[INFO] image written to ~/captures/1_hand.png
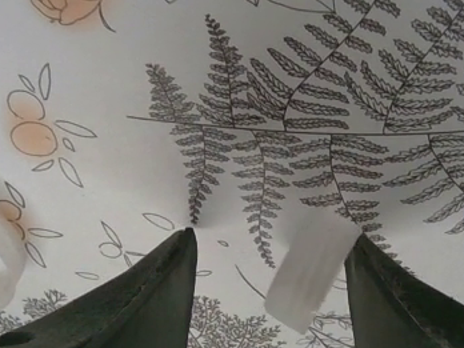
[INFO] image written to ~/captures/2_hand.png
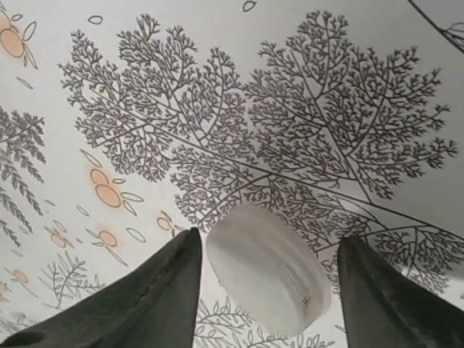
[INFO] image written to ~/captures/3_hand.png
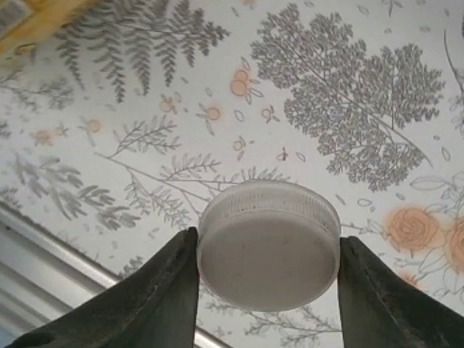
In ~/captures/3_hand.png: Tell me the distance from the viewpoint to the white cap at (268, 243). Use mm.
About 136 millimeters from the camera.
